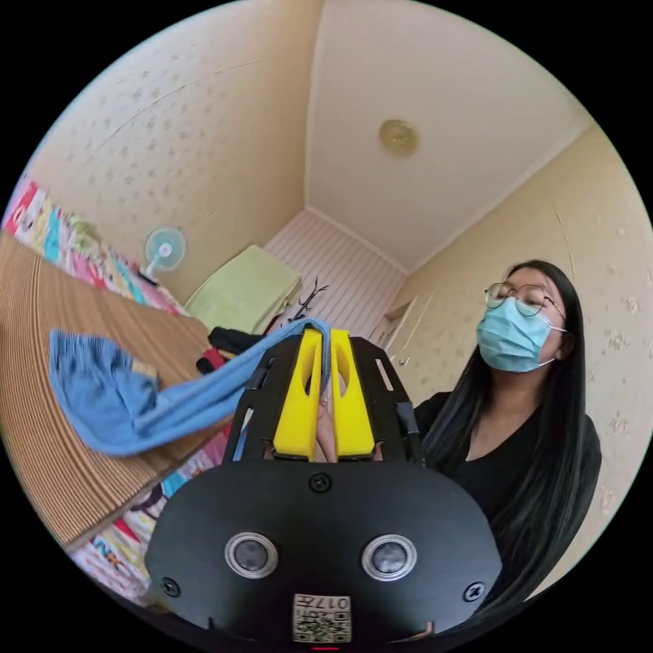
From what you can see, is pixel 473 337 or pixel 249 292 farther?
pixel 249 292

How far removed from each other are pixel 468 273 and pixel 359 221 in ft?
6.79

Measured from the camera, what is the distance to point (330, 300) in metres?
2.81

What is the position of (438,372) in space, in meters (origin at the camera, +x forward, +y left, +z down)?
(0.969, -0.621, 0.217)

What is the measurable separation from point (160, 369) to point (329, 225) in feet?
10.64

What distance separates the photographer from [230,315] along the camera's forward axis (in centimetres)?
209.5

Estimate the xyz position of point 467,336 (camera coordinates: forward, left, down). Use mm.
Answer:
(895, -767, 14)

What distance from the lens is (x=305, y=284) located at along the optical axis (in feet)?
9.05

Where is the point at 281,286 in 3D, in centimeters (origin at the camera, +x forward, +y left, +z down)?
(235.9, 59.9, -60.7)

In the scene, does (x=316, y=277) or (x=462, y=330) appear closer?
(x=462, y=330)

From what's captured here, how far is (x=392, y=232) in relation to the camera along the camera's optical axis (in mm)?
2575

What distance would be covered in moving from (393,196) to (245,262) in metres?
2.11

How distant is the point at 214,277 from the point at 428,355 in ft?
8.11

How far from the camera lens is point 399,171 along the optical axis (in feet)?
5.36

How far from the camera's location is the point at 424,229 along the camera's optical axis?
217.6cm

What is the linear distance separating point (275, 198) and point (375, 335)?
8.120ft

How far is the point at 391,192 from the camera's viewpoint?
6.415 ft

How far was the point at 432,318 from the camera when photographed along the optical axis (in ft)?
4.71

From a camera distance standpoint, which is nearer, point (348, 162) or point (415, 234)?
point (348, 162)

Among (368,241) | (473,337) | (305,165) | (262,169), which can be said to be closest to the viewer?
(473,337)

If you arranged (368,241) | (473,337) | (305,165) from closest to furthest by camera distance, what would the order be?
(473,337) → (305,165) → (368,241)

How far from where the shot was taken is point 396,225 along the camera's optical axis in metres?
2.40

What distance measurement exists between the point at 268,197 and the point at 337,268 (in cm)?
145.6
